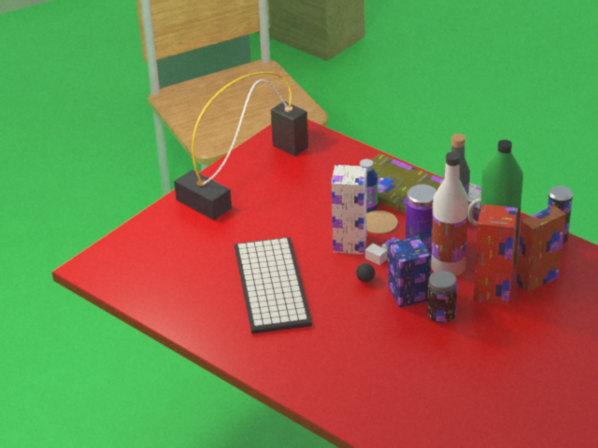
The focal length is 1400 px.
<question>What depth would a depth sensor at the camera report for the bottle at (449, 220)?
[A] 10 feet
[B] 19 feet
[C] 38 feet</question>
<answer>[A] 10 feet</answer>
<question>Now determine: the point at (527, 176) or the point at (547, 258), which is farther from the camera?
[A] the point at (547, 258)
[B] the point at (527, 176)</question>
<answer>[B] the point at (527, 176)</answer>
<question>Less than 27 feet from the camera: is that where the point at (397, 147) is?
[A] Yes
[B] No</question>
<answer>[A] Yes</answer>
<question>Find the depth of the box at (540, 248).
[A] 6 feet
[B] 10 feet</question>
<answer>[B] 10 feet</answer>
<question>In terms of depth, which comes first from the camera: the point at (106, 401) or the coaster at (380, 222)?
[A] the coaster at (380, 222)
[B] the point at (106, 401)</question>
<answer>[A] the coaster at (380, 222)</answer>
<question>So how far away from us is the jar at (442, 297) in this picture?
[A] 19 feet
[B] 10 feet
[C] 5 feet</question>
<answer>[B] 10 feet</answer>
